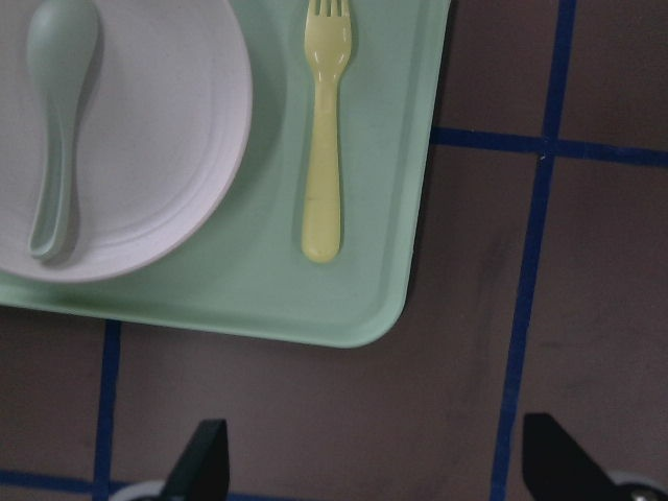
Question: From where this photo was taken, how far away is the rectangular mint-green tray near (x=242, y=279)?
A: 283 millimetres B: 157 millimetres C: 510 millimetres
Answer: A

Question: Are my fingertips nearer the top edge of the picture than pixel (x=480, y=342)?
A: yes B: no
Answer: B

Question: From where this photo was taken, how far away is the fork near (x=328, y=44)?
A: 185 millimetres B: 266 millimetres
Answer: B

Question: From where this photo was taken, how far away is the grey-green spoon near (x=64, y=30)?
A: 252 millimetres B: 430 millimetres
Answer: A

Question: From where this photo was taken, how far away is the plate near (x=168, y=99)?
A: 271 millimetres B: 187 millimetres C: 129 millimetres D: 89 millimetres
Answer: A

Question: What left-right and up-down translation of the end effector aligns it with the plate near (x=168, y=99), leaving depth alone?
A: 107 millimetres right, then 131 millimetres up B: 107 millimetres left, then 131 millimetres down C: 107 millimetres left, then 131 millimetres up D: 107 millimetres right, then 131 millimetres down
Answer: C

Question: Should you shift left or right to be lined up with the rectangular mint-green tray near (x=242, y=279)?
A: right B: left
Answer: B

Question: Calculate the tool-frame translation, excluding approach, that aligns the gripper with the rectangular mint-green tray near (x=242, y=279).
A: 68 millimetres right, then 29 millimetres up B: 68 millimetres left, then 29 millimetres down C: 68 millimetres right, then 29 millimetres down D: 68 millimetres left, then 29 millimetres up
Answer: D

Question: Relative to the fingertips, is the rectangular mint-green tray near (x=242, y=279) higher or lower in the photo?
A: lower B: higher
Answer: B

